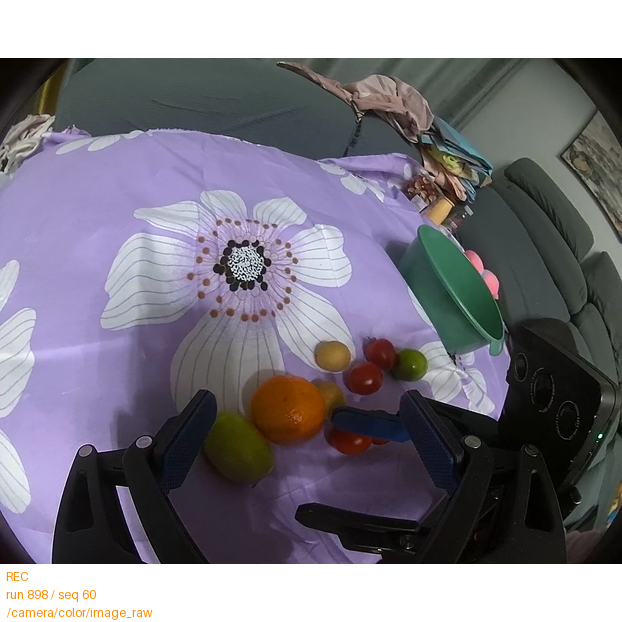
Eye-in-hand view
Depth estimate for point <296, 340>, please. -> 19.8 centimeters
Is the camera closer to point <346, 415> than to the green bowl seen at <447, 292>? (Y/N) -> Y
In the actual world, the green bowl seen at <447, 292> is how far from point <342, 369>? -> 15.2 centimeters
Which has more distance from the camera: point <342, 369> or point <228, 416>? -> point <342, 369>
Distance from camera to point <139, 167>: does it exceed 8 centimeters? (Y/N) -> Y
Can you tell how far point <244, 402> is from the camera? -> 15.0 centimeters
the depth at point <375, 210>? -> 43.0 centimeters
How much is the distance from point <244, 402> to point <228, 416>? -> 2.7 centimeters
